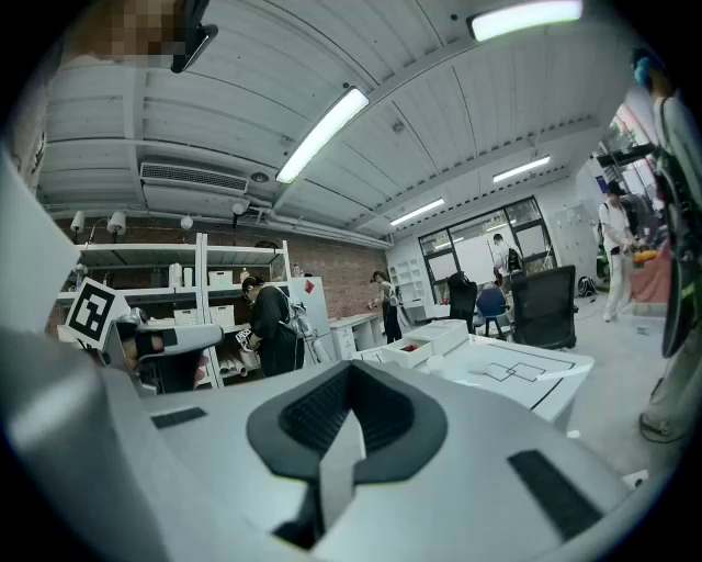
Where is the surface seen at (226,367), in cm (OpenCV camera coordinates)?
(-115.4, 83.2, 121.1)

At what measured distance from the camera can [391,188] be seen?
2748 millimetres

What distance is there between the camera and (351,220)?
3.75 meters

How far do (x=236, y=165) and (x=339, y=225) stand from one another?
8.591 ft

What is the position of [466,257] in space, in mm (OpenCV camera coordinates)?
(3039, -532, 3806)

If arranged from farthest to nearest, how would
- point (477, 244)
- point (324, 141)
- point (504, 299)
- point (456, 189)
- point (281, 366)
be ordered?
point (477, 244), point (456, 189), point (504, 299), point (324, 141), point (281, 366)

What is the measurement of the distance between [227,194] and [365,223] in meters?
2.68

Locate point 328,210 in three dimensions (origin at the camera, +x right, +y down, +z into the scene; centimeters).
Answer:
(-44.4, -134.3, 313.7)

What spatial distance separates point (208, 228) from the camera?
1.90 meters

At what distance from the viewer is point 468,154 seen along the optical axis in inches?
75.65

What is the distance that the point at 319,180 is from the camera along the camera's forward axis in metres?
2.25

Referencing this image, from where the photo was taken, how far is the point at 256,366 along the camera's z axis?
1.37 m

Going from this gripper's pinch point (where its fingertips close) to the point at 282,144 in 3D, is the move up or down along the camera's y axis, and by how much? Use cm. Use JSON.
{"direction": "up", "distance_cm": 155.0}

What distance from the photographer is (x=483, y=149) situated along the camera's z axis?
1.79 meters

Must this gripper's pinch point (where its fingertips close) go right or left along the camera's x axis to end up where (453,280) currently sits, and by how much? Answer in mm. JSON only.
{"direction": "right", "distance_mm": 1078}

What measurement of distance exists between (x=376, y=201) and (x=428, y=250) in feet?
7.45

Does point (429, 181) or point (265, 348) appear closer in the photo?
point (265, 348)

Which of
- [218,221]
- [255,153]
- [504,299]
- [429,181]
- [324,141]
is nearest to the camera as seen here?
[324,141]

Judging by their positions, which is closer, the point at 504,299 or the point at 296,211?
the point at 504,299

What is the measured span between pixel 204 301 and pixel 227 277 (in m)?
0.36

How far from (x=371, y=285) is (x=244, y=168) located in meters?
3.60

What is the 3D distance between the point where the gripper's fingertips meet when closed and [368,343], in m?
3.12

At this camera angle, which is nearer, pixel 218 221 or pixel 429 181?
pixel 218 221

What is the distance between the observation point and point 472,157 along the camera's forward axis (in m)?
1.98

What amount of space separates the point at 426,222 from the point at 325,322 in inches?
152.24

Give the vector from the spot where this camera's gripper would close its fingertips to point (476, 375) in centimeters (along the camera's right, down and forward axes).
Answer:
(37.0, 23.1, 26.1)

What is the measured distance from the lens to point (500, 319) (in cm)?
119.1
